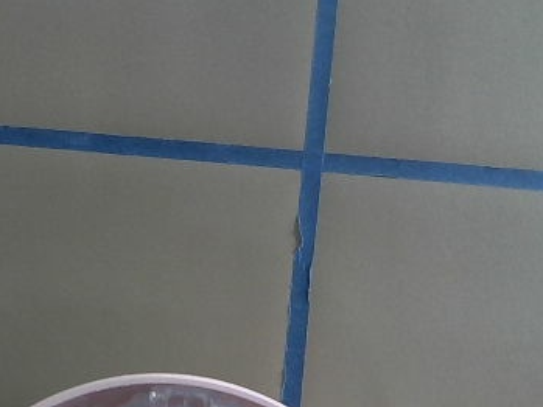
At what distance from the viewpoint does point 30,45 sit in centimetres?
37.0

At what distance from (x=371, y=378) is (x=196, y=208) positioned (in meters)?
0.123

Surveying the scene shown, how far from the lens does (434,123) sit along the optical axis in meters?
0.377

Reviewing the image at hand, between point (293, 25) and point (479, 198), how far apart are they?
130 mm

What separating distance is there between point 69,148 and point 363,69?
15.8 centimetres

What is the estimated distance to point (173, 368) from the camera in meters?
0.365

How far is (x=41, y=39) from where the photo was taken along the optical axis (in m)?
0.370

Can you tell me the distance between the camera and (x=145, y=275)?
367 mm

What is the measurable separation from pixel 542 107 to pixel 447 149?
52 mm

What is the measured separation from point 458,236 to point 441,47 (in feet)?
0.320

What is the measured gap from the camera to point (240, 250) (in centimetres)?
37.0

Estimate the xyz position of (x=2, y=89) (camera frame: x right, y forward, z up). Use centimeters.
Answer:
(-14.2, 36.8, 6.1)

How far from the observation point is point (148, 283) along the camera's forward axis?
14.43 inches

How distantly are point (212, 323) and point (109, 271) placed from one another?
60 millimetres

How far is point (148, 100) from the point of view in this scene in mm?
371

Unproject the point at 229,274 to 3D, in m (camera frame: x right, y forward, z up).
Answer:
(-0.022, 0.369, -0.036)

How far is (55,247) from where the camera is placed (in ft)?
1.198

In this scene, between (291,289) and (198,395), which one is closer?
(198,395)

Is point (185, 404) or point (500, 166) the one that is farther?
point (500, 166)

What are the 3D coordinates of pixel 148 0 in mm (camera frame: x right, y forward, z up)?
(-65, 374, 107)
